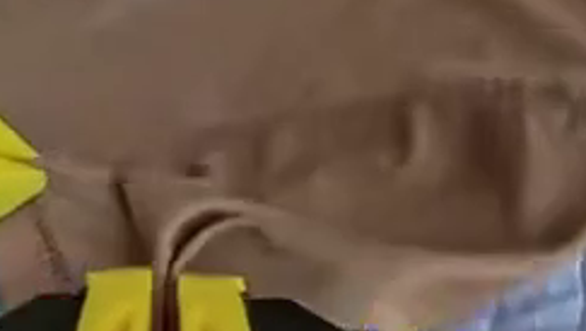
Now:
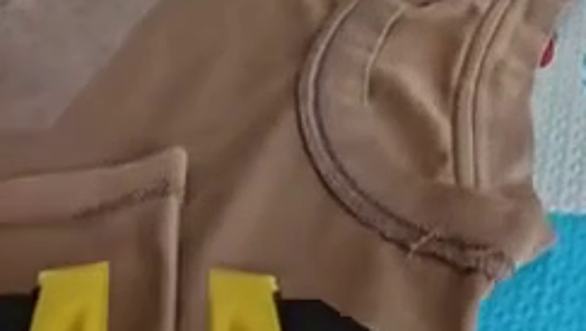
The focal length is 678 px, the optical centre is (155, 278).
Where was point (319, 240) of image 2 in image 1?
out of view
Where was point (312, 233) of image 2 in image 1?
out of view
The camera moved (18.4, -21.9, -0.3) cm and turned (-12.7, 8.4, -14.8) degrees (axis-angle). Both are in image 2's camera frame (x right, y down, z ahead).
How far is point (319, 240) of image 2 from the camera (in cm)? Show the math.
Same point in image 1: out of view, so can't triangulate
Depth by eye ~ 32.6 cm
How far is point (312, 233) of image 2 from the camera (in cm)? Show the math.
Same point in image 1: out of view, so can't triangulate
Depth by eye ~ 32.9 cm
